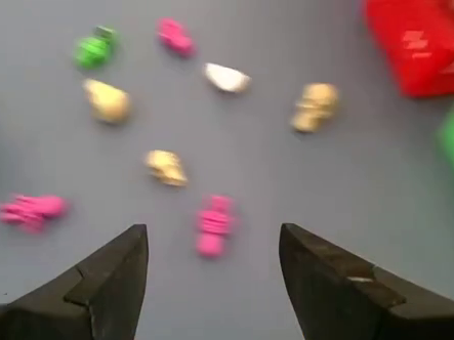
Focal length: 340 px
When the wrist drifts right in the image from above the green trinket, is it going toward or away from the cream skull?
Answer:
Toward
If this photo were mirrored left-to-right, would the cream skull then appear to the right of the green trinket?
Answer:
No
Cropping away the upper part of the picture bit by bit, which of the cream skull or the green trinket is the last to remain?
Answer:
The cream skull
